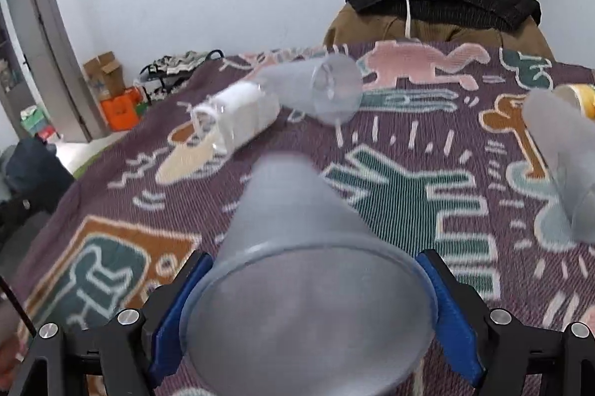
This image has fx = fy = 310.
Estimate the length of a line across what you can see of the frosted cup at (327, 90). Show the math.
Actual size ≈ 10.8 cm
Opposite edges: (279, 99), (362, 84)
Size in the image = √((362 − 279)² + (99 − 84)²) = 84 px
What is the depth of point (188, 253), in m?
0.249
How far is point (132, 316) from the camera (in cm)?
6.8
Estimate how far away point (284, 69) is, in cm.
38.2
